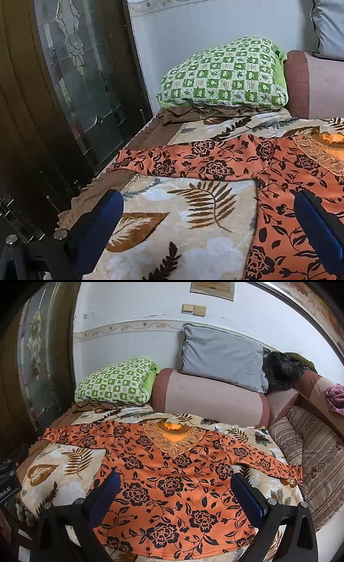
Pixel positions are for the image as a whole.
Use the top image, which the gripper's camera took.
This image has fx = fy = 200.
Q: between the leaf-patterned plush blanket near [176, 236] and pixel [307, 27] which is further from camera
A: It's pixel [307, 27].
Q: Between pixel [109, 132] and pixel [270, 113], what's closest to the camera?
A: Should be pixel [270, 113].
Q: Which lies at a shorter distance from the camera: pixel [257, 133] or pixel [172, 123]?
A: Pixel [257, 133] is in front.
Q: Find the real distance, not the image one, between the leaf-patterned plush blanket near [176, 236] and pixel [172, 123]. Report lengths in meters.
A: That's roughly 0.459 m.
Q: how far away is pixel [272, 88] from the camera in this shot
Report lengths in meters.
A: 0.614 m from the camera.
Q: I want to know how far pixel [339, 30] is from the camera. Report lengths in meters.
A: It's 0.519 m away.
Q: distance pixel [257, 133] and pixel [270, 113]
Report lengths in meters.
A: approx 0.126 m
